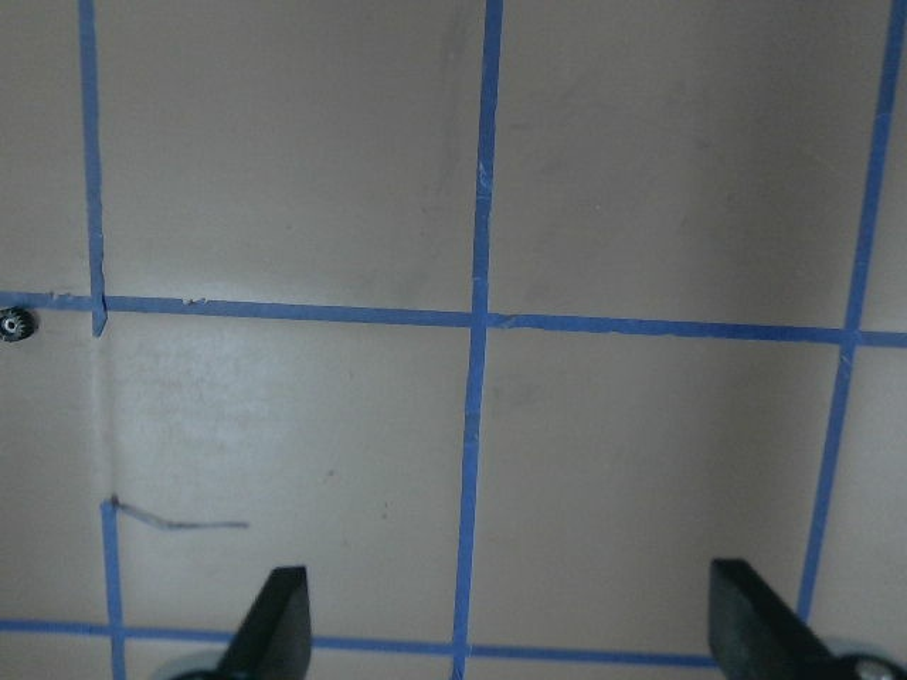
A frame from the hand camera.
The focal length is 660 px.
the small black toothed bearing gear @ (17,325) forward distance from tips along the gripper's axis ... 266 millimeters.
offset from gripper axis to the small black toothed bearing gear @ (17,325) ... Left by 294 millimeters, up by 38 millimeters.
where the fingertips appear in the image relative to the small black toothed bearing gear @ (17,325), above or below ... Below.
